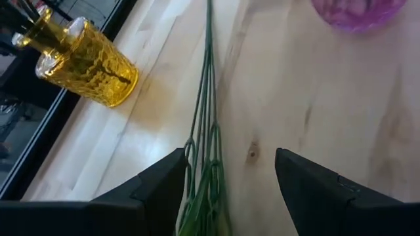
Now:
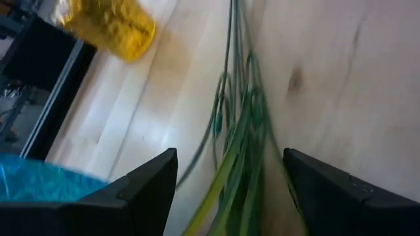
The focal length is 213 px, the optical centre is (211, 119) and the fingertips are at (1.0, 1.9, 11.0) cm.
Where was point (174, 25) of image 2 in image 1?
[154, 78]
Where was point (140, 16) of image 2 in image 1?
[122, 70]
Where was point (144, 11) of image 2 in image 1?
[127, 66]
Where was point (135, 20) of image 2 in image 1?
[117, 73]
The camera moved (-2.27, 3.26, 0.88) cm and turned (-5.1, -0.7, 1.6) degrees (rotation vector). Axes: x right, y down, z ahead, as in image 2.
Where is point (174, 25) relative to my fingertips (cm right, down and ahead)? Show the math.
Match in image 1: (154, 78)
Lens distortion: small
With the camera's turn undone = (154, 78) rotated by (5.1, 0.7, -1.6) degrees = (154, 60)
Disparity in y = 60 - 25 = 35 px
Pixels from centre = 60 - 119 = -59 px
Depth = (focal length * move down - pixels from centre * move ahead) / disparity = (213 * 3.26 - (-59) * 0.88) / 35 = (694.38 - (-51.92)) / 35 = 746.3 / 35 = 21.3 cm
Right of the camera = (x - centre x) * depth / focal length = (174 - 211) * 21.3 / 213 = -3.7 cm
Down from the camera = (y - centre y) * depth / focal length = (25 - 119) * 21.3 / 213 = -9.4 cm
From the fingertips = (right, down, depth) - fingertips = (-3.7, -9.4, 21.3) - (1.0, 1.9, 11.0) = (-4.7, -11.3, 10.3) cm
Is that point where the fingertips would close? no
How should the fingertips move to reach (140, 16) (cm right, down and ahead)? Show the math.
Match in image 1: (122, 70)
Lens distortion: small
With the camera's turn undone = (122, 70) rotated by (5.1, 0.7, -1.6) degrees = (121, 52)
Disparity in y = 52 - 16 = 36 px
Pixels from centre = 52 - 119 = -67 px
Depth = (focal length * move down - pixels from centre * move ahead) / disparity = (213 * 3.26 - (-67) * 0.88) / 36 = (694.38 - (-58.96)) / 36 = 753.34 / 36 = 20.9 cm
Right of the camera ~ -7.0 cm
Down from the camera ~ -10.3 cm
From the fingertips = (right, down, depth) - fingertips = (-7.0, -10.3, 20.9) - (1.0, 1.9, 11.0) = (-8.0, -12.2, 9.9) cm
Is that point where the fingertips would close? no
